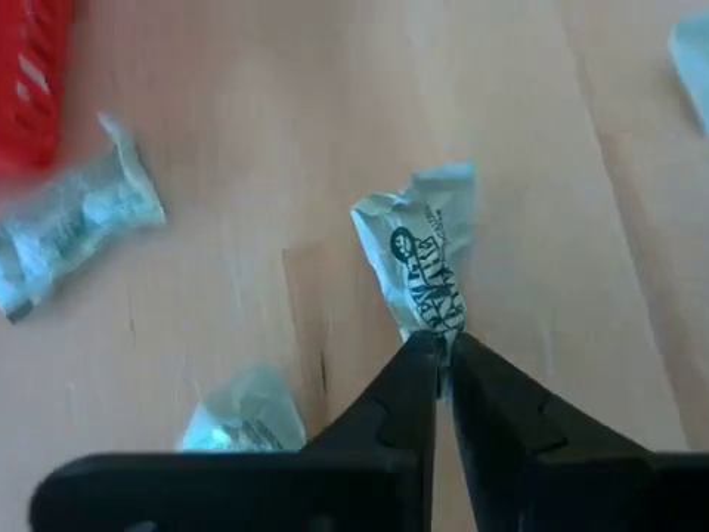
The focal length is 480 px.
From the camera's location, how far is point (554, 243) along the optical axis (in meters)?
0.116

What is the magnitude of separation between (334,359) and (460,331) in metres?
0.032

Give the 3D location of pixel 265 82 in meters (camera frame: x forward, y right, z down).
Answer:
(0.133, -0.024, -0.050)

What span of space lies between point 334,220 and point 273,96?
39 millimetres

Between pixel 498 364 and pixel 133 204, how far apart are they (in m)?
0.096

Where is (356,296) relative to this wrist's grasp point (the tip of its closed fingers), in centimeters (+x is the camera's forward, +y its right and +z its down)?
(1.2, -2.0, -1.3)

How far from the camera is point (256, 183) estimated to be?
128mm

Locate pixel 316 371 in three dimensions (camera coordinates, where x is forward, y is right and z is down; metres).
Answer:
(0.118, -0.009, 0.026)

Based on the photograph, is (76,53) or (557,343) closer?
(557,343)

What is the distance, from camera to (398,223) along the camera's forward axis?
0.346ft

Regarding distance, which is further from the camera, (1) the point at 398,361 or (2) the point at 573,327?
(2) the point at 573,327

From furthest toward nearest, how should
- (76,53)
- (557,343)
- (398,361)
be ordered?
(76,53) > (557,343) > (398,361)

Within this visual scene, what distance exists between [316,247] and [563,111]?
0.242 feet

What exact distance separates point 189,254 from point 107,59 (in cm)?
6.2

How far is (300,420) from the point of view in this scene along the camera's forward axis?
0.375ft

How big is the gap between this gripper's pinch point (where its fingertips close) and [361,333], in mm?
22

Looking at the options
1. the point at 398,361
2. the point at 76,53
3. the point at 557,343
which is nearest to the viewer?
the point at 398,361

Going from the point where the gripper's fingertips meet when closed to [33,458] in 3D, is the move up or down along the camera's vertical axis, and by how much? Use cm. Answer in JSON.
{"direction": "down", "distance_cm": 2.7}

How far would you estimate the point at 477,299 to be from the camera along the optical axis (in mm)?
116

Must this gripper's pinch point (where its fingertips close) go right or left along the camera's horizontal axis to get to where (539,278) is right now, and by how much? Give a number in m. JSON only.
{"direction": "right", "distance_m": 0.025}

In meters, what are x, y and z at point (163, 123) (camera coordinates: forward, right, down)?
(0.135, -0.051, -0.038)

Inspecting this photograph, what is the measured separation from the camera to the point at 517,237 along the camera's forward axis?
4.62 inches

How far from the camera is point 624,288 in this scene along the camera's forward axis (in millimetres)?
112

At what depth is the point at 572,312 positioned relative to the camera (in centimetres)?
11.3

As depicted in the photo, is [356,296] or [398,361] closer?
[398,361]

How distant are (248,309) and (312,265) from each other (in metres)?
0.019

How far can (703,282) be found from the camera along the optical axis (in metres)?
0.110
